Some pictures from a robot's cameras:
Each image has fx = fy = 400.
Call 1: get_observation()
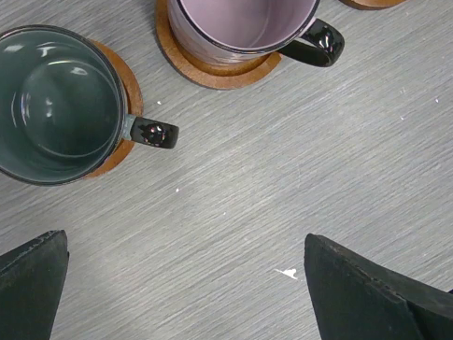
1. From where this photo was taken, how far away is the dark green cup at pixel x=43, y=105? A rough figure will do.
295 millimetres.
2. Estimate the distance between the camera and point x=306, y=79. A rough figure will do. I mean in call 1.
346 millimetres.
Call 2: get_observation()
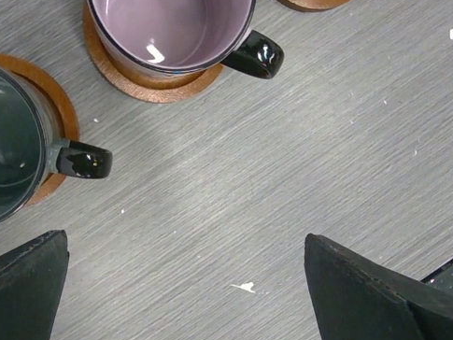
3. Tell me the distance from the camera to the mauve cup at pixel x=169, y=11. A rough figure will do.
290 millimetres.
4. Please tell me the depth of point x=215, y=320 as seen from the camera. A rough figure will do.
349 millimetres.
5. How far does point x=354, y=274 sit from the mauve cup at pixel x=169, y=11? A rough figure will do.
243 millimetres.
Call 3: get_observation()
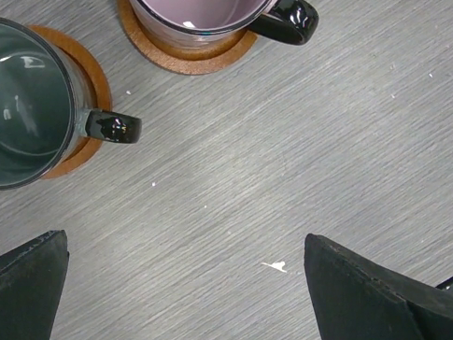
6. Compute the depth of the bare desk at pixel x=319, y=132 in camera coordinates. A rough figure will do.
334 millimetres.
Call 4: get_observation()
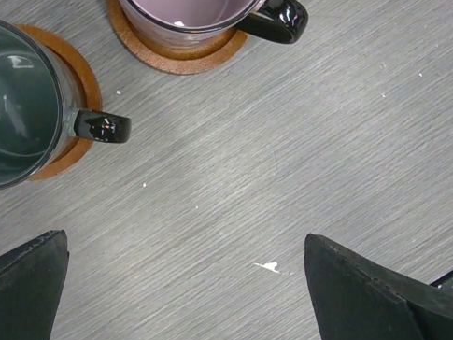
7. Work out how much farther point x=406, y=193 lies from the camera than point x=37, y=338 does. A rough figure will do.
244 millimetres.
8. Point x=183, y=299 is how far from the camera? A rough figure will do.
336 millimetres.
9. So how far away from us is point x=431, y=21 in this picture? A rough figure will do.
337 millimetres.
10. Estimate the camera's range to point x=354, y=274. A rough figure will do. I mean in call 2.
106 millimetres.
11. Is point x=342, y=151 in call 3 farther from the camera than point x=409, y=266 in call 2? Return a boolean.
False
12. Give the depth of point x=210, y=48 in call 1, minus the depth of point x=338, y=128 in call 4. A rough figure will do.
-92 millimetres.
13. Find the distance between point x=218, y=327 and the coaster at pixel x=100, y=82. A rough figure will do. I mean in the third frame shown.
227 millimetres.
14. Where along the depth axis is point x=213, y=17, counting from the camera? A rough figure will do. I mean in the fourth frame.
290 millimetres.
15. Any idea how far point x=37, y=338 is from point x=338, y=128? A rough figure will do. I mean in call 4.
279 millimetres.
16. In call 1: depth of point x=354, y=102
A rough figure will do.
356 millimetres.
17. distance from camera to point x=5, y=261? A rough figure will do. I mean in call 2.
106 millimetres.
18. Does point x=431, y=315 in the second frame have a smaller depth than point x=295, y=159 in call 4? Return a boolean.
True
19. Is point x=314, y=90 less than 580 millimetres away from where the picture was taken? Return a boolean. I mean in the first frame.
True
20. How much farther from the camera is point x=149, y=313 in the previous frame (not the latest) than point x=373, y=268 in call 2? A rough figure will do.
228 millimetres.
